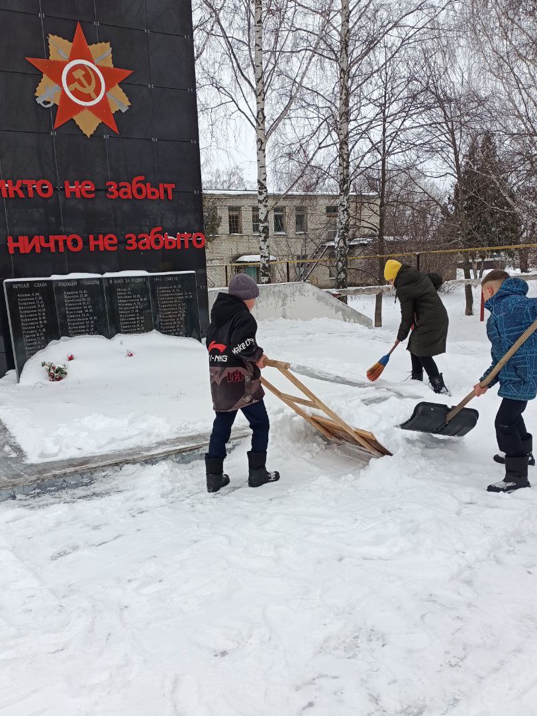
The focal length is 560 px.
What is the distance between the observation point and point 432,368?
672 centimetres

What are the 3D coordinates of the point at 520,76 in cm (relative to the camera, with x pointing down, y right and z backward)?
(-696, 625, -1443)

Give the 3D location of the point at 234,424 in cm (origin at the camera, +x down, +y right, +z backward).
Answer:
(65, -33, -542)

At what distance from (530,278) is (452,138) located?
7.73 meters

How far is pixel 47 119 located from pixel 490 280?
667 cm

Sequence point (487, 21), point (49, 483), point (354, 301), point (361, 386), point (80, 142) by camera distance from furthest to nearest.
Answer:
1. point (354, 301)
2. point (487, 21)
3. point (80, 142)
4. point (361, 386)
5. point (49, 483)

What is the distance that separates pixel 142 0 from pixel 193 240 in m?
3.52

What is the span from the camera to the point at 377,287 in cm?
1349

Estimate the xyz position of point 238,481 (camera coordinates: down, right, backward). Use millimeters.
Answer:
(1007, -248, -4525)

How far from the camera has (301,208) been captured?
27975 millimetres

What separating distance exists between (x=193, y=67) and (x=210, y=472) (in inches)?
286

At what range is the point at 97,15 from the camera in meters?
8.23

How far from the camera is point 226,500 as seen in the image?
13.6 feet

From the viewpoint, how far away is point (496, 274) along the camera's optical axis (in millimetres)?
4226

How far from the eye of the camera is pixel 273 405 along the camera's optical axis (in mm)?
5701

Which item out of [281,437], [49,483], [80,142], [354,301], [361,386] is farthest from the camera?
[354,301]

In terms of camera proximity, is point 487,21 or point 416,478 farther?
point 487,21

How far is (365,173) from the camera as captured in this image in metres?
20.6

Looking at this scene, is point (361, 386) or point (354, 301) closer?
point (361, 386)

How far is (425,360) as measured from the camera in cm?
672

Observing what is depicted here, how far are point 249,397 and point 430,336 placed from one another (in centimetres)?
318

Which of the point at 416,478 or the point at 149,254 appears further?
the point at 149,254

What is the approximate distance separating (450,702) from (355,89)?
48.1ft
